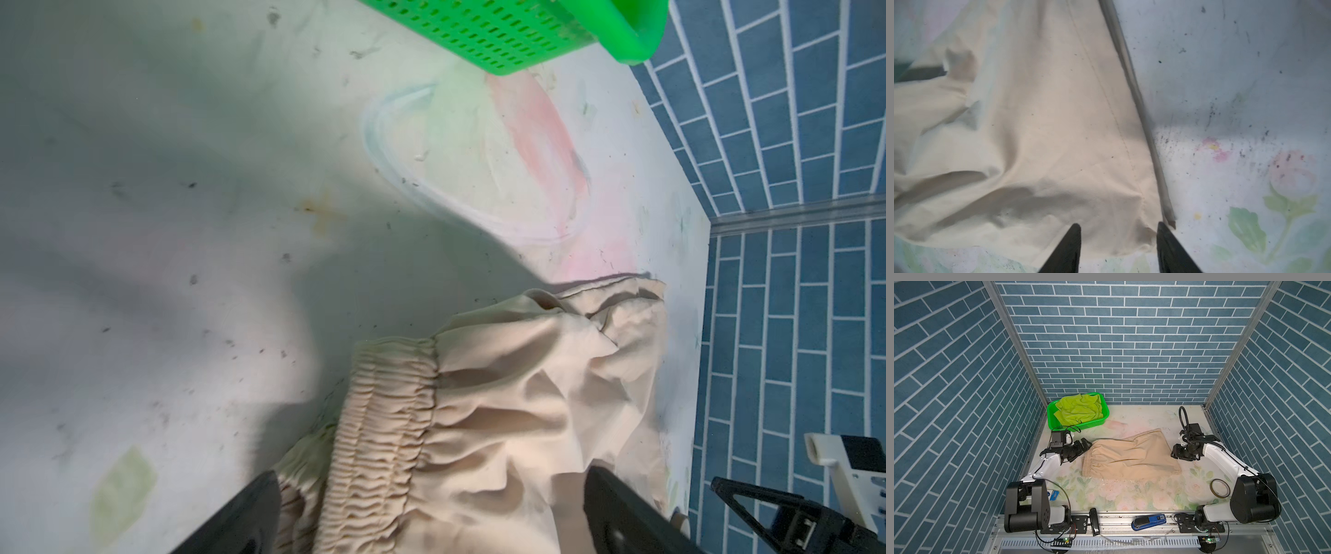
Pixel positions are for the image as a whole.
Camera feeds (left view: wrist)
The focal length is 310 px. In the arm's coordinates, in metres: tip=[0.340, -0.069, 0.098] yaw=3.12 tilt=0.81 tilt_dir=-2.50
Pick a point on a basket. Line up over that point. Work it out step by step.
Basket: pixel (504, 34)
Spot straight below the gripper: (363, 433)
Offset right in the image ~ 0.089 m
Offset up in the image ~ 0.194 m
Image right, in the arm's axes = (cos(yaw), sin(yaw)) = (cos(3.12), sin(3.12)) = (-1.000, 0.022)
Image up, in the arm's axes = (-sin(yaw), cos(yaw)) = (-0.022, -1.000)
Move = offset right * image right + offset up * image up = 0.089 * (-1.000, 0.022) + 0.194 * (-0.022, -1.000) = (-0.093, -0.192) m
Target = tip + move = (0.340, -0.069) + (-0.093, -0.192) = (0.247, -0.261) m
Distance to move = sqrt((-0.093)**2 + (-0.192)**2) = 0.213 m
Lined up already (within 0.02 m)? 0.213 >= 0.02, so no
